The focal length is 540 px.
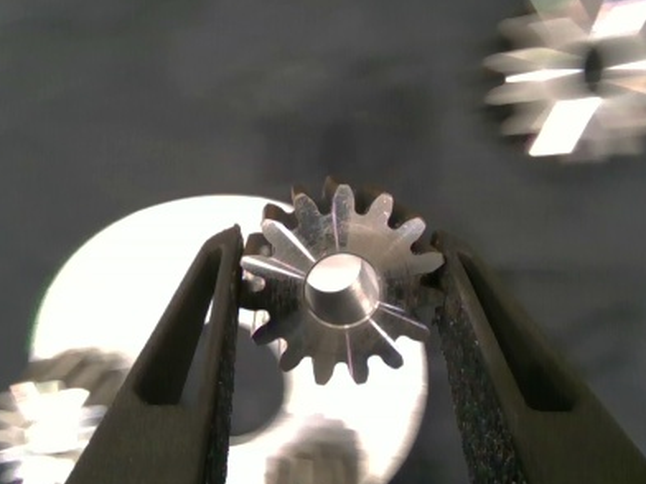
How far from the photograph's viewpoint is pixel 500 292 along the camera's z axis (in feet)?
0.33

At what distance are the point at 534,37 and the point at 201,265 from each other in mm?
144

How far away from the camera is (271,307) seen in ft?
0.36

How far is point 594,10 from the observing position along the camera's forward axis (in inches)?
7.18

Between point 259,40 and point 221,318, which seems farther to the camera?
point 259,40

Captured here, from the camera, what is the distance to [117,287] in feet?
0.62

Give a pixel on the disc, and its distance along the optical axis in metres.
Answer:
[117, 297], 0.191 metres

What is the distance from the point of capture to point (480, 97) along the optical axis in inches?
7.41

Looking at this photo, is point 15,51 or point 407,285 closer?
point 407,285

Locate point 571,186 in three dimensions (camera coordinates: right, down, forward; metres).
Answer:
(0.088, -0.019, 0.197)

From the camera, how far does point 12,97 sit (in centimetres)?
18.2

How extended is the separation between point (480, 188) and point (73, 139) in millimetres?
146

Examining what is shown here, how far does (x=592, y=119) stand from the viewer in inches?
7.48

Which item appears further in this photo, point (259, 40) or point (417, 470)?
point (417, 470)

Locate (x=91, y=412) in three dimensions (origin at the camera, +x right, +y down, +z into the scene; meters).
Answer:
(-0.084, 0.062, 0.186)

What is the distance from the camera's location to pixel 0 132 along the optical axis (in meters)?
0.18

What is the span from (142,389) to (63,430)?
130 mm

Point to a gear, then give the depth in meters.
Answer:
(340,283), 0.110 meters
